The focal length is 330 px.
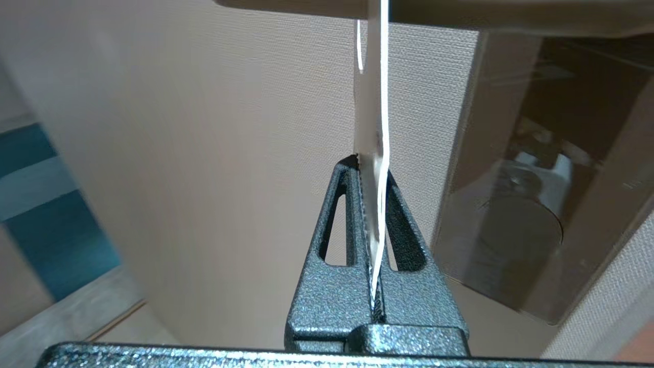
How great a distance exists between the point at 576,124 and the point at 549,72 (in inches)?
0.83

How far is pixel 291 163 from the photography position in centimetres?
25.1

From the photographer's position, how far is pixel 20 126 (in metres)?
2.212

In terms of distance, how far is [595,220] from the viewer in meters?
0.126

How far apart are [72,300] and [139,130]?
107.3 centimetres

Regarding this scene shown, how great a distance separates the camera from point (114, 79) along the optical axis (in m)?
0.374

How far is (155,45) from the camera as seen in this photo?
0.285 meters

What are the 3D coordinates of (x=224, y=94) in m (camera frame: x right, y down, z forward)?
(-0.082, -0.071, 0.261)

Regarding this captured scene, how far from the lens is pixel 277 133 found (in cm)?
24.4

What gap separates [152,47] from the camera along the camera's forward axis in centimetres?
29.0

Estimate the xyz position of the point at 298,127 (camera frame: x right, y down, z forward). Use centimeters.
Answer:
(-2.0, -3.9, 22.7)

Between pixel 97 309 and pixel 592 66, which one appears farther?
pixel 97 309

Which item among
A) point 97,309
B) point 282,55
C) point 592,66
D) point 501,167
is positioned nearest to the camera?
point 592,66

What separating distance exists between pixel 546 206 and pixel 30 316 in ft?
4.980

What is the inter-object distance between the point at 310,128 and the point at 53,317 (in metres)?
1.319

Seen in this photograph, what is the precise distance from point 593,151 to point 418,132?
7.5 centimetres

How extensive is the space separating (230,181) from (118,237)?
0.671 m

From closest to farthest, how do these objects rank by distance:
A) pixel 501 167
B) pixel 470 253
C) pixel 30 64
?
pixel 501 167 < pixel 470 253 < pixel 30 64

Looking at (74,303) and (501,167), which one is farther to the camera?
(74,303)

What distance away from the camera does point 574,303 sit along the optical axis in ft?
0.488

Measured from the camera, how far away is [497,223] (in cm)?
15.1

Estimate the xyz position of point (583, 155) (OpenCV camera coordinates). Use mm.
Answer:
(93, -11, 118)

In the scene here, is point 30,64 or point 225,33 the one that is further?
point 30,64
